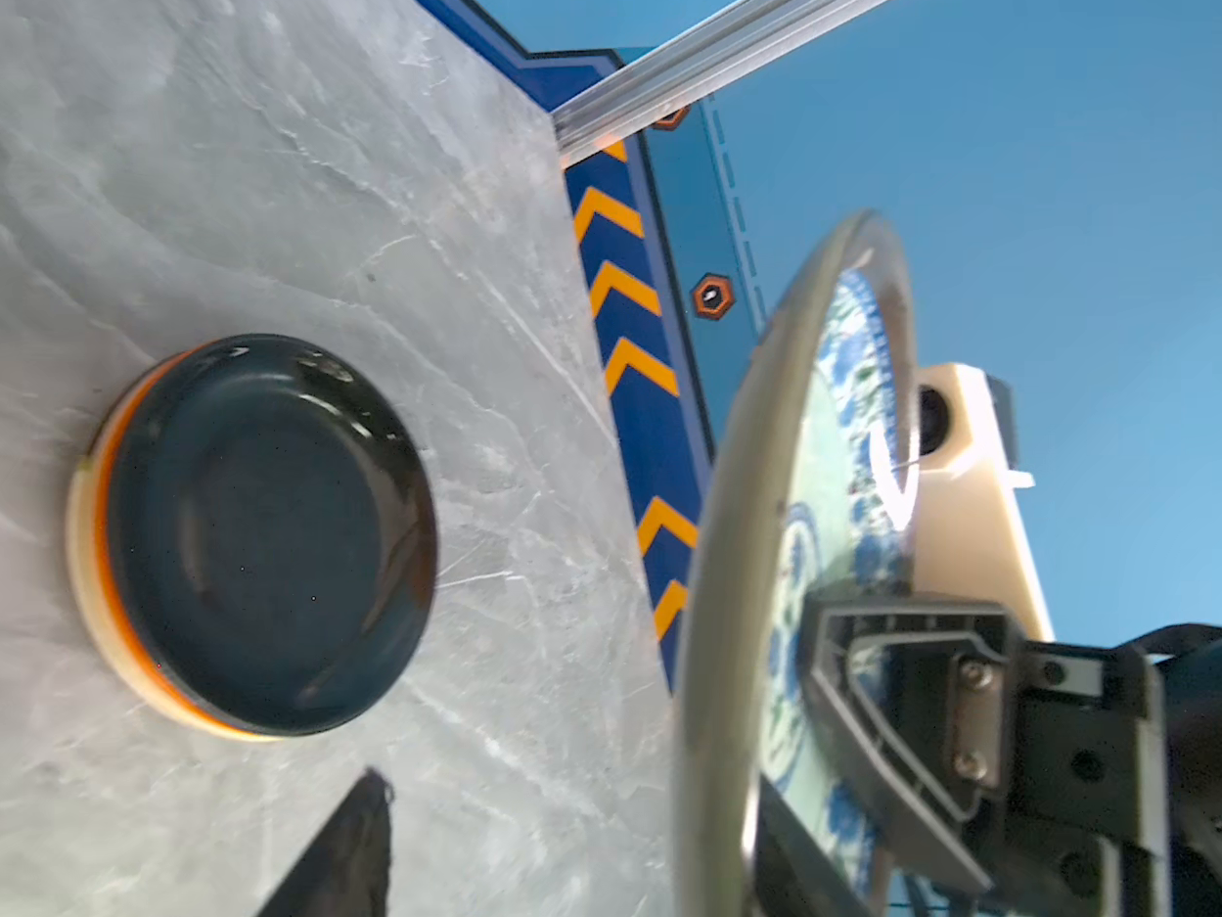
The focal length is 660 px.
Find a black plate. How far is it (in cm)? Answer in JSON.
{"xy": [269, 485], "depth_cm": 26.8}
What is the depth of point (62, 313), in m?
0.24
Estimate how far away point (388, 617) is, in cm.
29.8
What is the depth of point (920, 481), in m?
0.21
